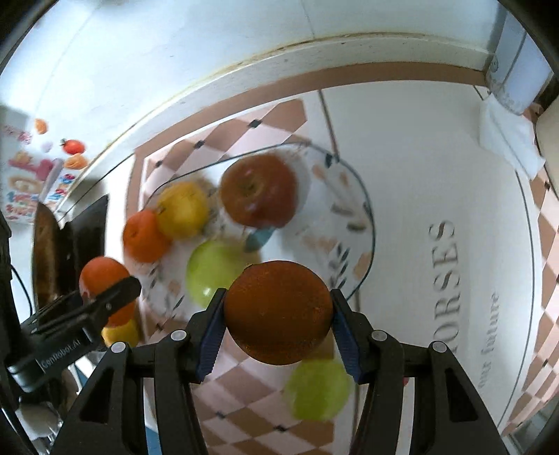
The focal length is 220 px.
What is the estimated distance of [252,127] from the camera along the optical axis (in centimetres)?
23.2

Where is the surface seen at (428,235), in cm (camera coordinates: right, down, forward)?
(13.4, -0.2, 15.9)

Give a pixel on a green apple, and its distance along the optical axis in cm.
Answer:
(318, 390), 13.2 cm

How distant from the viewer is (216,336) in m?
0.085

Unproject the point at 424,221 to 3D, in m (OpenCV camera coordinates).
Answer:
(0.132, -0.015, 0.161)

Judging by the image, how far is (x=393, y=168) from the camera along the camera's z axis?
6.91 inches

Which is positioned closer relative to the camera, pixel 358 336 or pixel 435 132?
pixel 358 336

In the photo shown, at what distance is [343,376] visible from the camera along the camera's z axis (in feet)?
0.459

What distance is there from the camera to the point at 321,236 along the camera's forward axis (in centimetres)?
18.4

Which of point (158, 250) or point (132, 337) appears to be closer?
point (158, 250)

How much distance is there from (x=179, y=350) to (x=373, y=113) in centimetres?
25.2

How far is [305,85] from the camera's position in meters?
0.215

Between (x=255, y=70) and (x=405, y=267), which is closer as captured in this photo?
(x=405, y=267)

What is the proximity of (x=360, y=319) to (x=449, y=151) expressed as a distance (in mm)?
200

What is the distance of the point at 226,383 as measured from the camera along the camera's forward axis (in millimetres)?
207

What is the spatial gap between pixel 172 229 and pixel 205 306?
3.08 inches

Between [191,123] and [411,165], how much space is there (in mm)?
291

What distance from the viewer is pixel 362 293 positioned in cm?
17.4

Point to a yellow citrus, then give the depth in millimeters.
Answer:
(121,333), 224 millimeters
